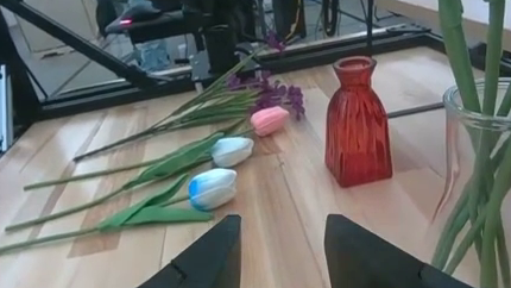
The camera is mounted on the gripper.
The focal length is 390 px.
Operator: For the red vase located at (358, 150), what's the left/right correction for the gripper? No need to be exact. Say it as you would aloud.
Robot: Nine centimetres to the right.
Operator: how far do the fingers have to go forward to get to the red vase located at (358, 150)
No need to be exact. Say it as you would aloud.
Robot: Twenty-four centimetres.
Operator: Does the end effector have to travel left to line up with the blue-white tulip located at (213, 185)?
Robot: Yes.
Operator: find the forward offset of the blue-white tulip located at (213, 185) from the fingertips along the tool axis
No need to be exact. Say it as you would aloud.
Robot: Twenty-three centimetres.
